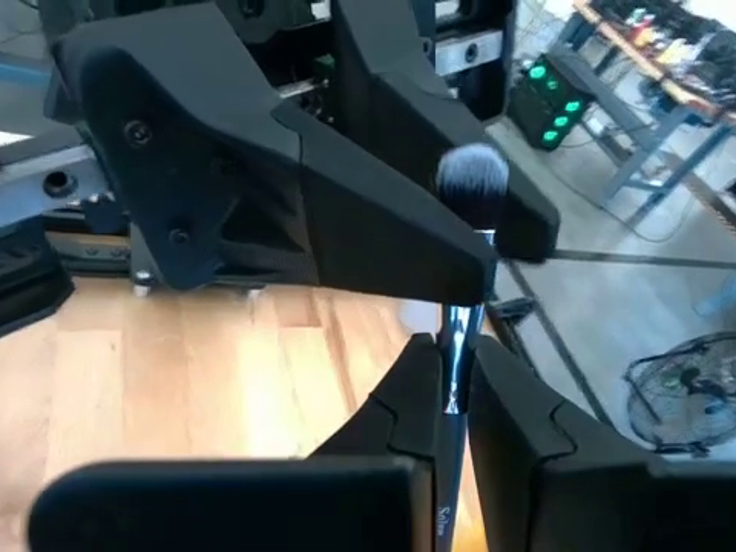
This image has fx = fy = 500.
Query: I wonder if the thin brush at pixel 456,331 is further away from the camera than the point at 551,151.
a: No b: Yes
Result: a: No
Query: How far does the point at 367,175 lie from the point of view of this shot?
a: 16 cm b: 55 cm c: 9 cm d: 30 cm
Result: c: 9 cm
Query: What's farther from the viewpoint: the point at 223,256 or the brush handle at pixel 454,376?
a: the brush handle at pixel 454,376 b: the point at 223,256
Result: b: the point at 223,256
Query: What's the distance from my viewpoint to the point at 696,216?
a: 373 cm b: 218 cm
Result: a: 373 cm
